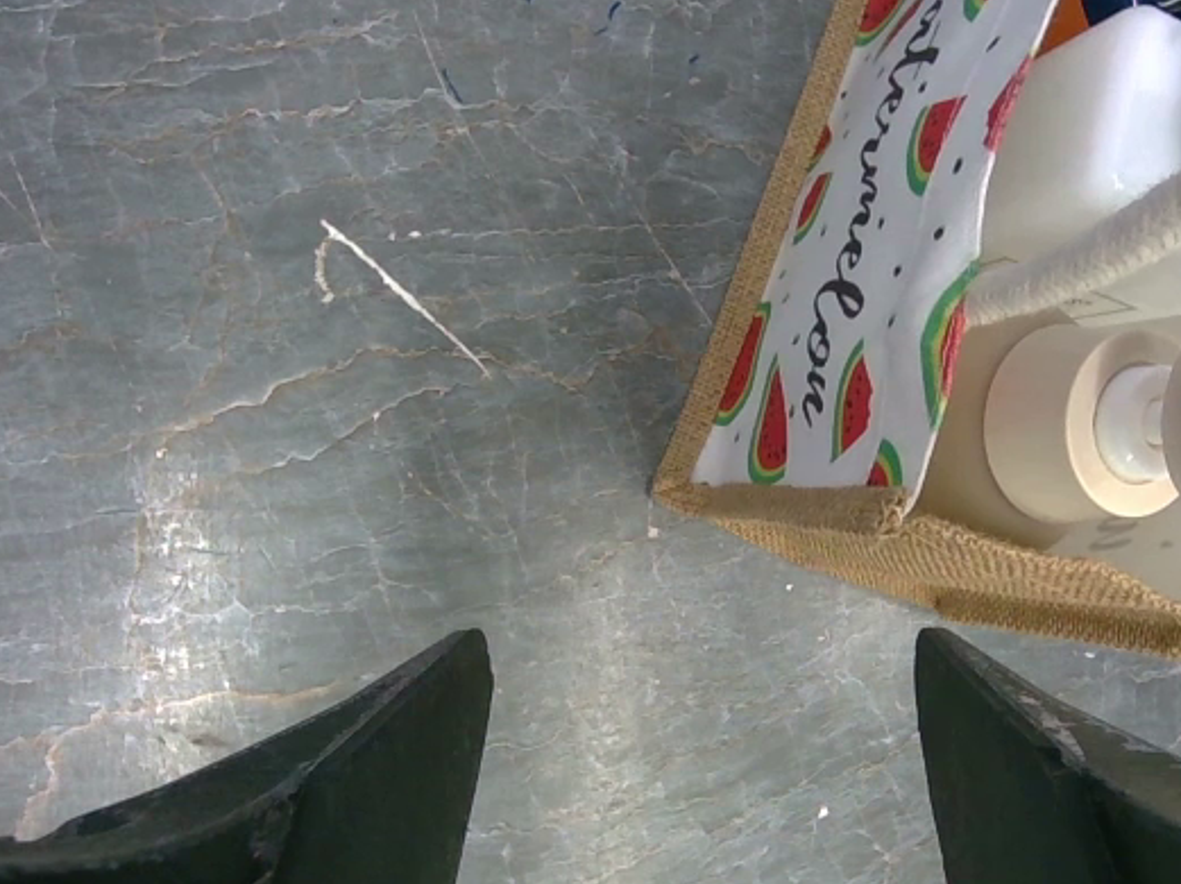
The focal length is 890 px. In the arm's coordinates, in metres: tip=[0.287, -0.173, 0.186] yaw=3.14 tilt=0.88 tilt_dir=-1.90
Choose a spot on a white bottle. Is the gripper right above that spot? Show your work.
White bottle: at (1098, 128)
Where the gripper would land: (523, 560)
Error right in the picture ≈ 0.095 m
Error up in the picture ≈ 0.102 m
Picture right, in the arm's axes = (cos(yaw), sin(yaw)) = (cos(3.14), sin(3.14)) = (-1.000, 0.002)
Picture up, in the arm's axes = (-sin(yaw), cos(yaw)) = (-0.002, -1.000)
Move = error right × picture right + error up × picture up = 0.095 × (-1.000, 0.002) + 0.102 × (-0.002, -1.000) = (-0.095, -0.102) m
New position = tip + move = (0.287, -0.173) + (-0.095, -0.102) = (0.192, -0.275) m
Length of the move = √((-0.095)² + (-0.102)²) = 0.139 m
Lined up (within 0.02 m)? 0.139 ≥ 0.02, so no
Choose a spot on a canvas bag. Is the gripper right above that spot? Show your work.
Canvas bag: at (857, 264)
Where the gripper would land: (523, 560)
Error right in the picture ≈ 0.074 m
Error up in the picture ≈ 0.085 m
Picture right, in the arm's axes = (cos(yaw), sin(yaw)) = (cos(3.14), sin(3.14)) = (-1.000, 0.002)
Picture up, in the arm's axes = (-sin(yaw), cos(yaw)) = (-0.002, -1.000)
Move = error right × picture right + error up × picture up = 0.074 × (-1.000, 0.002) + 0.085 × (-0.002, -1.000) = (-0.074, -0.085) m
New position = tip + move = (0.287, -0.173) + (-0.074, -0.085) = (0.213, -0.258) m
Length of the move = √((-0.074)² + (-0.085)²) = 0.113 m
Lined up (within 0.02 m)? 0.113 ≥ 0.02, so no
